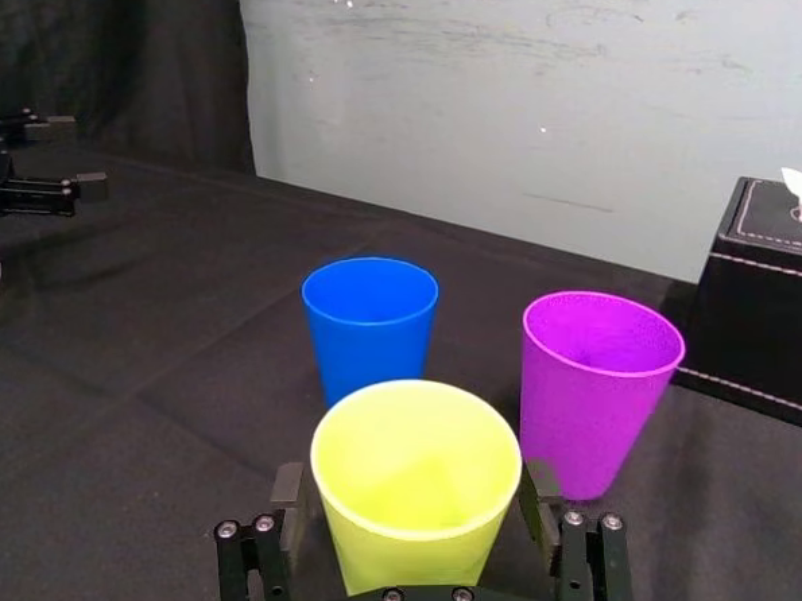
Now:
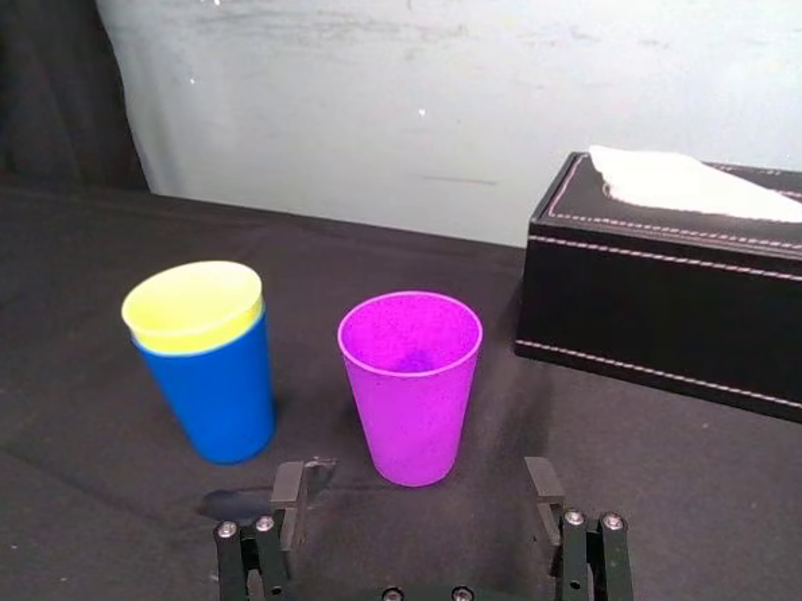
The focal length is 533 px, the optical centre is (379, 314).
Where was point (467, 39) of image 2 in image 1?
[604, 60]
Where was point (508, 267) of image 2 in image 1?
[643, 289]
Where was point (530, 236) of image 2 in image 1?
[712, 253]
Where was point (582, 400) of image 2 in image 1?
[748, 438]
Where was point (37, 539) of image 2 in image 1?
[178, 491]
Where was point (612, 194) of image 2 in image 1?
[801, 220]
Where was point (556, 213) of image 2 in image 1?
[745, 232]
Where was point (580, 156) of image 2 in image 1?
[753, 182]
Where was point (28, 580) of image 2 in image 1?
[172, 529]
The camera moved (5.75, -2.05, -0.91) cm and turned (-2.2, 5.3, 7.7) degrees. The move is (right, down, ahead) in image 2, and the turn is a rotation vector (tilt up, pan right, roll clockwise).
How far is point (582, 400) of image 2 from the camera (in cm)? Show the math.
Match in image 1: (748, 438)
Lens distortion: small
Corrected for the turn = (748, 438) rotated by (2.2, -5.3, -7.7) degrees = (688, 366)
Parallax in x = 688 − 582 = 106 px
Pixels from centre = 688 − 379 = 309 px
Depth = (focal length × move right − pixels from centre × move ahead) / parallax = (533 × 5.75 − 309 × (-0.91)) / 106 = (3064.75 − (-281.19)) / 106 = 3345.94 / 106 = 31.6 cm
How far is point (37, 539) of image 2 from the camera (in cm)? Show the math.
Match in image 1: (178, 491)
Lens distortion: small
Corrected for the turn = (178, 491) rotated by (2.2, -5.3, -7.7) degrees = (148, 504)
Parallax in x = 148 − 37 = 111 px
Pixels from centre = 148 − 379 = -231 px
Depth = (focal length × move right − pixels from centre × move ahead) / parallax = (533 × 5.75 − (-231) × (-0.91)) / 111 = (3064.75 − 210.21) / 111 = 2854.54 / 111 = 25.7 cm
